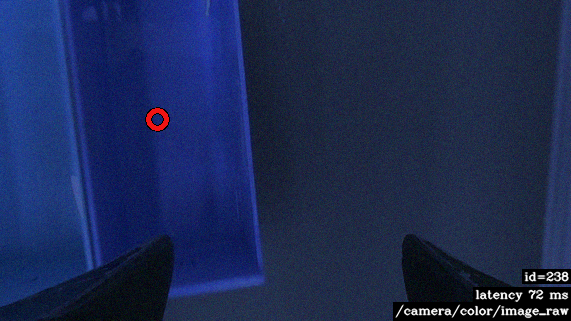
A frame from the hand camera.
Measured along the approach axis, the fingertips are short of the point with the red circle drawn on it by 11.7 cm.
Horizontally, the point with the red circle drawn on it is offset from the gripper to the left.
